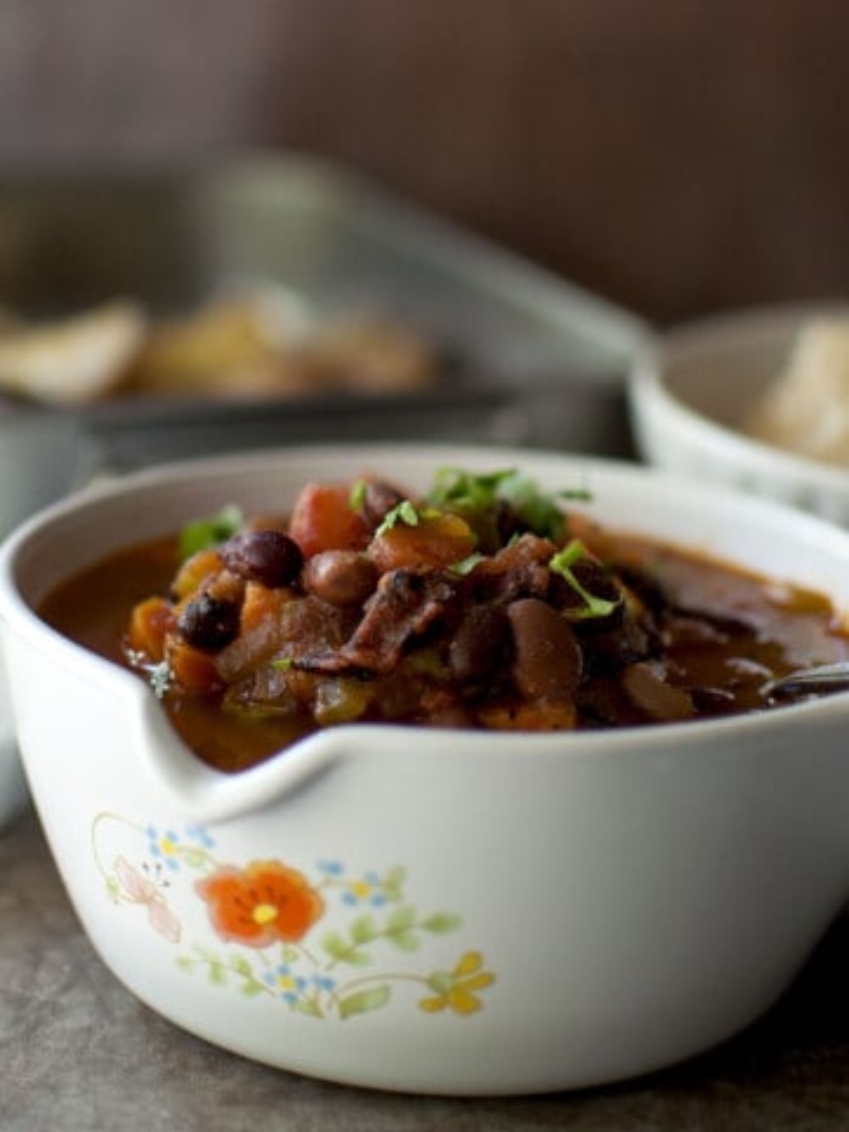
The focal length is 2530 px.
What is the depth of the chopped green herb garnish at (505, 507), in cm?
56.9
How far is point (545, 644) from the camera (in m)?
0.50
